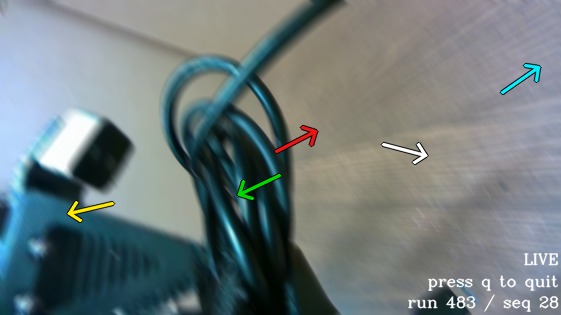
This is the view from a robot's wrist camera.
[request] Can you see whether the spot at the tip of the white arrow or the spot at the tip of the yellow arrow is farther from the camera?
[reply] The spot at the tip of the white arrow is the more distant one.
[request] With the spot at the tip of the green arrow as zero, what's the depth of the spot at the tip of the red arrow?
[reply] 395mm.
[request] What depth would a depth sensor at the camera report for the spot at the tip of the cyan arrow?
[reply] Maybe 215mm.
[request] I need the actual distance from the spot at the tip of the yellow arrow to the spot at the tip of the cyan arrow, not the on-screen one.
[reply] Approximately 319mm.
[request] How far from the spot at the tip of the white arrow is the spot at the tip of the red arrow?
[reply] Roughly 220mm in a straight line.
